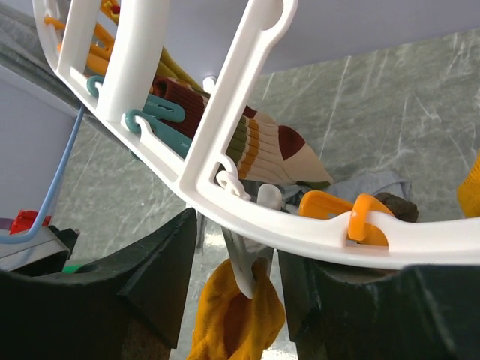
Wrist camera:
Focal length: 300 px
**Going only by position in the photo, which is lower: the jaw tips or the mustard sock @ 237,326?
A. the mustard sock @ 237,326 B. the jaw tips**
A. the mustard sock @ 237,326

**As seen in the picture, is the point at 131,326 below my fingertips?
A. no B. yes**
B. yes

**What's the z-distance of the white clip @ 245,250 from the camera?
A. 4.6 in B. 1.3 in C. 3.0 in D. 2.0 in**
A. 4.6 in

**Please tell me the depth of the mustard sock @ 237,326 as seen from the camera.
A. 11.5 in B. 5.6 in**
B. 5.6 in

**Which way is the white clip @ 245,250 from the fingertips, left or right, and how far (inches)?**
0.2 in to the right

